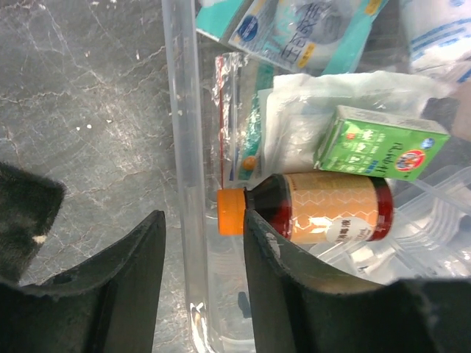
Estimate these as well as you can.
Can you tell me which way the gripper should slide sideways to line up with the lid seen at x=231, y=198?
(A) left
(B) right
(B) right
left or right: which way does the lid seen at x=231, y=198 go to reach the thin white packet seen at x=305, y=97?
(A) right
(B) left
(A) right
To reach the thin white packet seen at x=305, y=97 in this image, which way should the lid seen at x=231, y=198 go vertically?
(A) up
(B) down
(A) up
Would a 3.5 inches advance of the gripper leave its fingertips short of the spot where they're even with the thin white packet seen at x=305, y=97?
(A) Yes
(B) No
(B) No
